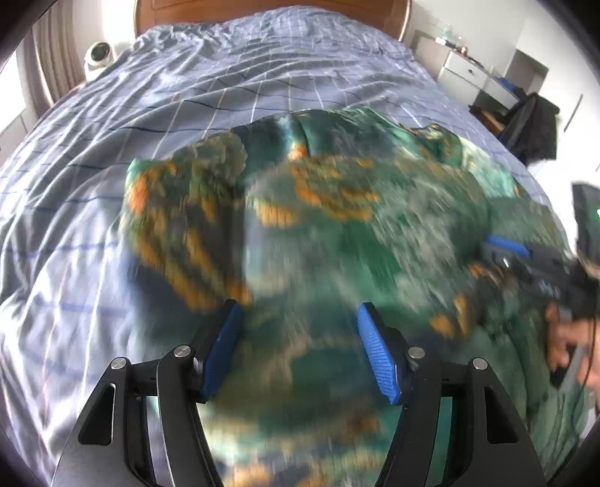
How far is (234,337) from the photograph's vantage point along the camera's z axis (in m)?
0.097

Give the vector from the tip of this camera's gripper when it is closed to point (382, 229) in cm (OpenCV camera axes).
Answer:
(5.4, -4.7, 1.0)

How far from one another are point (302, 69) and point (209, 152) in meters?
0.425

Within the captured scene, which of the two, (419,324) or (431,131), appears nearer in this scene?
(419,324)

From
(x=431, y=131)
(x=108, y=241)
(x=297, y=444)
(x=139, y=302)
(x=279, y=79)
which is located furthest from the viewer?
(x=279, y=79)

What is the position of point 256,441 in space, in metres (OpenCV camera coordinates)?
(-0.019, 0.088, 0.077)

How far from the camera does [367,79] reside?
0.444 metres

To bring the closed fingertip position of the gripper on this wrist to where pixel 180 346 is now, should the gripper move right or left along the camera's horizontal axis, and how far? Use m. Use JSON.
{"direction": "left", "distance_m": 0.044}

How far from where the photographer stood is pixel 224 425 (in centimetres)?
7.9

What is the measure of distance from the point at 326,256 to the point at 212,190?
0.275 ft

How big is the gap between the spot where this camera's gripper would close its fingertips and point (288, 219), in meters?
0.052

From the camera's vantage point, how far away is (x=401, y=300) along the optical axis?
11.9 centimetres

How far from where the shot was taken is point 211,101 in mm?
244

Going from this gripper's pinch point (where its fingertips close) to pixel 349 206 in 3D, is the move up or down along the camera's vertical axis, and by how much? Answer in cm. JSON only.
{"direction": "up", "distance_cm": 6.2}

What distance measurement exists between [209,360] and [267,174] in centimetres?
12.4

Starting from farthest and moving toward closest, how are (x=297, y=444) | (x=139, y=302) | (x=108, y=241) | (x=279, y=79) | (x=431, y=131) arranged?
(x=279, y=79) → (x=431, y=131) → (x=108, y=241) → (x=139, y=302) → (x=297, y=444)

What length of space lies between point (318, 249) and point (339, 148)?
0.117 metres

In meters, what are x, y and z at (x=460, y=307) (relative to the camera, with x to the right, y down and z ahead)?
(0.103, 0.038, 0.118)

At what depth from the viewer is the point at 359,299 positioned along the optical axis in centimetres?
11.8

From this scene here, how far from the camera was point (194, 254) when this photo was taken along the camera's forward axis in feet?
0.385

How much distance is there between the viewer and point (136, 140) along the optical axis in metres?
0.186

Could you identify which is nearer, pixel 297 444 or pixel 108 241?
pixel 297 444

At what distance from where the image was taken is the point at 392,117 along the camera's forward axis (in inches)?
12.07

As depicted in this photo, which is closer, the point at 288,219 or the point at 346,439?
the point at 346,439

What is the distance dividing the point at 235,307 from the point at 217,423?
5.9 centimetres

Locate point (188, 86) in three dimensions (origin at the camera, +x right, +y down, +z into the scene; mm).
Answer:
(-188, -274, 288)
